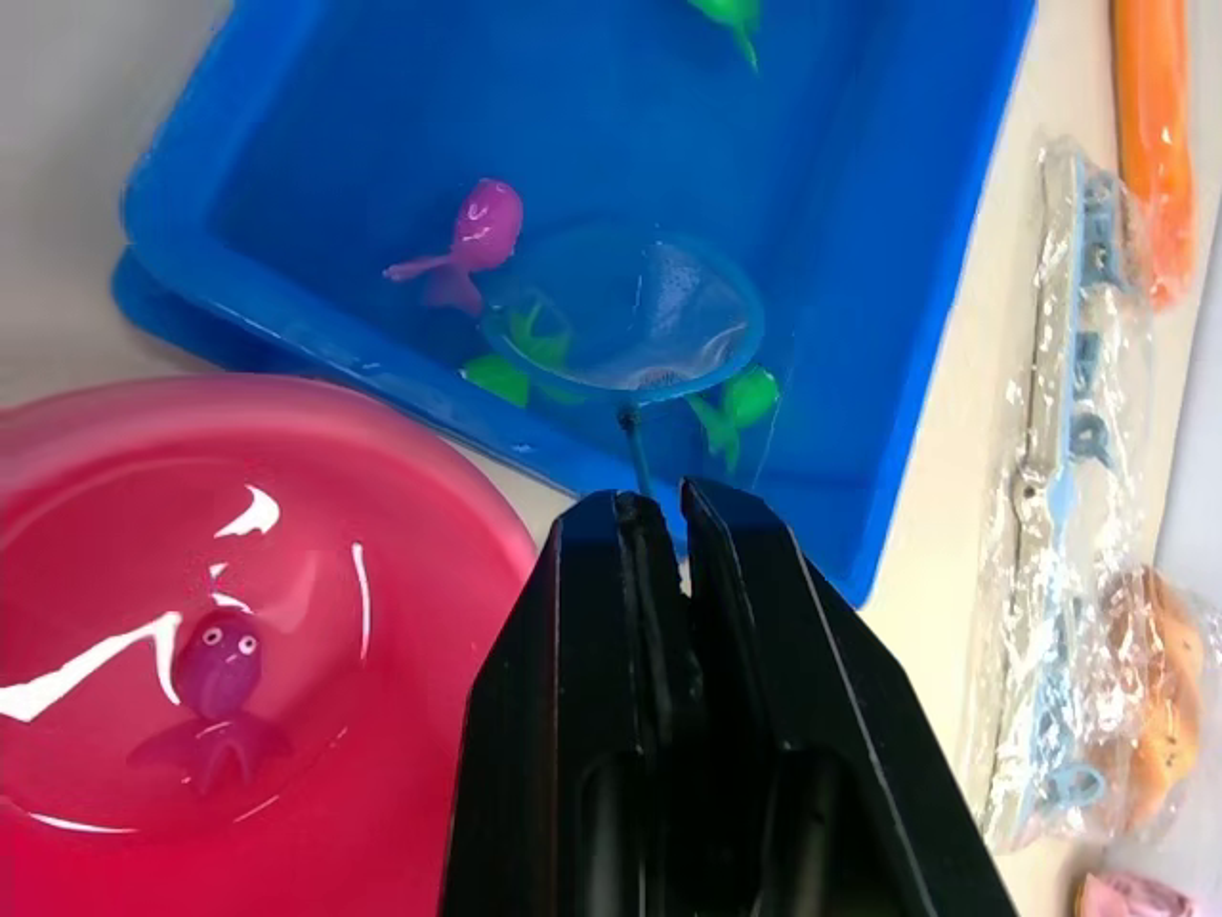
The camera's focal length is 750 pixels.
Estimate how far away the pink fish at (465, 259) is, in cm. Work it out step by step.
Actual span ~ 3.3 cm
Endpoints: (424, 299), (522, 207)
Span in the image = sqrt((522 - 424)**2 + (299 - 207)**2) = 134 px
Distance = focal length * actual span / span in the image = 750 * 3.3 / 134 = 18.5 cm
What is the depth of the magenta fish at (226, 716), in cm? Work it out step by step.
Actual span ~ 3.3 cm
Endpoints: (194, 786), (261, 645)
Span in the image = sqrt((261 - 194)**2 + (786 - 645)**2) = 156 px
Distance = focal length * actual span / span in the image = 750 * 3.3 / 156 = 15.9 cm
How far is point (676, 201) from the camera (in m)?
0.235
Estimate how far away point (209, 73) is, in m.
0.113
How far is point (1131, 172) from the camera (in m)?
0.449
